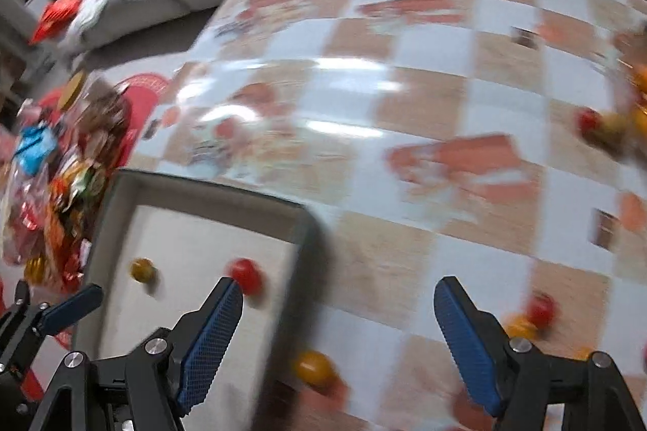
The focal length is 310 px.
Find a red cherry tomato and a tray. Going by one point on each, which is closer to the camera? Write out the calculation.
Red cherry tomato: pixel (244, 270), depth ≈ 19.2 cm
Tray: pixel (190, 226), depth ≈ 23.8 cm
Comparison: 19.2 < 23.8
Closer to the camera: red cherry tomato
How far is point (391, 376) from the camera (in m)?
0.17
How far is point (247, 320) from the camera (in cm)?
19.9
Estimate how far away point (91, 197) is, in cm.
47.3
